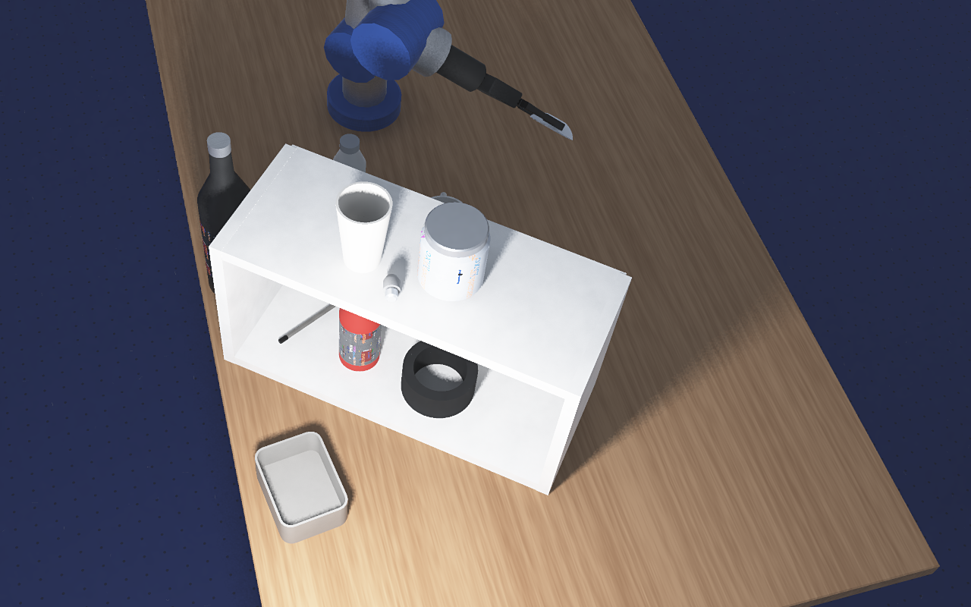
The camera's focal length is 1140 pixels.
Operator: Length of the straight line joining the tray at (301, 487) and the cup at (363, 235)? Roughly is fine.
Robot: 0.4 m
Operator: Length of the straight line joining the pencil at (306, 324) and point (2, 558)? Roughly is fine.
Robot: 1.1 m
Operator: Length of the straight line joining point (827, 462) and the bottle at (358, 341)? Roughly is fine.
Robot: 0.7 m
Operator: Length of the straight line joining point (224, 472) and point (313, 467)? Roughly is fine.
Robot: 1.0 m
